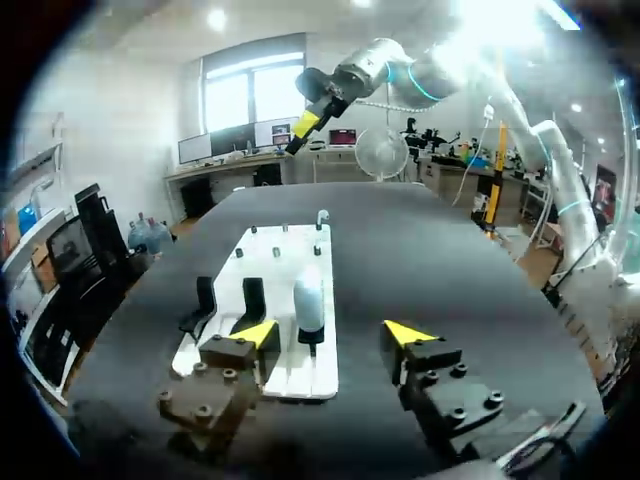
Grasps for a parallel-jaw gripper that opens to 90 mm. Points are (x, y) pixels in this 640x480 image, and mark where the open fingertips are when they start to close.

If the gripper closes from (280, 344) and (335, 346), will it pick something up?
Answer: No

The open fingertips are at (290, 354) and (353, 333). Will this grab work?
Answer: No

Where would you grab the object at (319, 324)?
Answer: [[283, 315], [337, 314]]

